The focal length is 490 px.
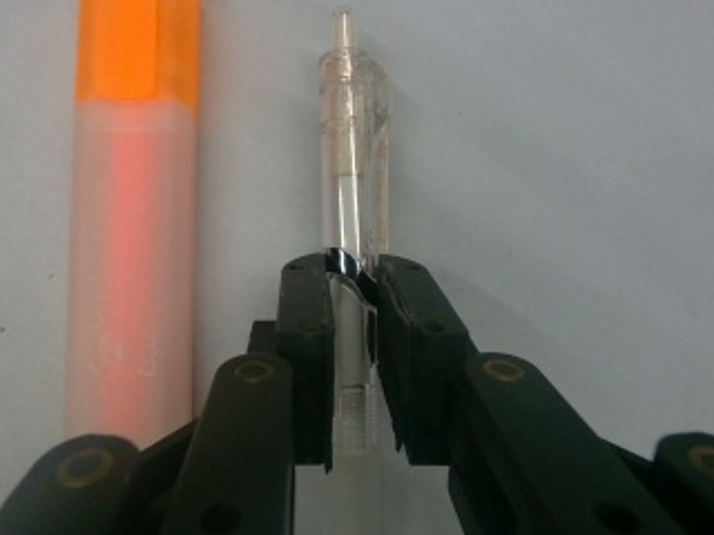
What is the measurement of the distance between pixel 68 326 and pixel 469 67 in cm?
11.7

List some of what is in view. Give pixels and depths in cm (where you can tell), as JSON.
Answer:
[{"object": "highlighter", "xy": [132, 224], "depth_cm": 9.7}, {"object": "clear pen", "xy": [351, 168]}]

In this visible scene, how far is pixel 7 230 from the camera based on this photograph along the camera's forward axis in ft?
0.35

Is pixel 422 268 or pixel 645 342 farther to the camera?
pixel 645 342

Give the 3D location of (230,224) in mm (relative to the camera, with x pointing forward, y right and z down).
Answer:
(115, -31, -10)

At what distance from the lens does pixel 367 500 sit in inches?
3.61

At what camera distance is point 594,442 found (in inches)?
2.30

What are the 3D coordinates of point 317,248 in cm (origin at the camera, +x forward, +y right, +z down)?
(10.0, -0.8, -0.4)

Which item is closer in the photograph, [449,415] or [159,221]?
[449,415]

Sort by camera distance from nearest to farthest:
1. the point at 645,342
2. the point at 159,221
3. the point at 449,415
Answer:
the point at 449,415
the point at 159,221
the point at 645,342

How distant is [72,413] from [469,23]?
0.435ft

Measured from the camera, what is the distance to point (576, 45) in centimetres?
12.9

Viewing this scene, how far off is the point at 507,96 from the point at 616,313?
0.195 ft

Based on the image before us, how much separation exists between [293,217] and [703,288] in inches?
4.01

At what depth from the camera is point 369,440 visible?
9.1 cm

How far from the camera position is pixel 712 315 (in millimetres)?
126

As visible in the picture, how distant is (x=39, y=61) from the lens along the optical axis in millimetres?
113

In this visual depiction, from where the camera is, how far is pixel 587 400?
0.12 m
